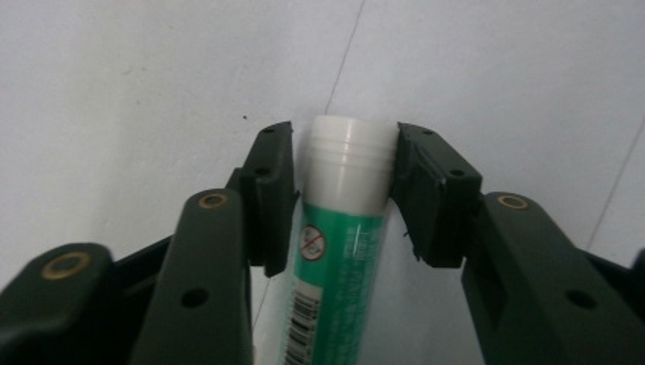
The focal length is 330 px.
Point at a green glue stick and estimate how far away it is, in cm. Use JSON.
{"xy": [352, 143], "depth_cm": 9.1}
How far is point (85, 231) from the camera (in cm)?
12.8
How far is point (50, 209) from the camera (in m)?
0.13
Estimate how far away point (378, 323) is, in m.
0.12
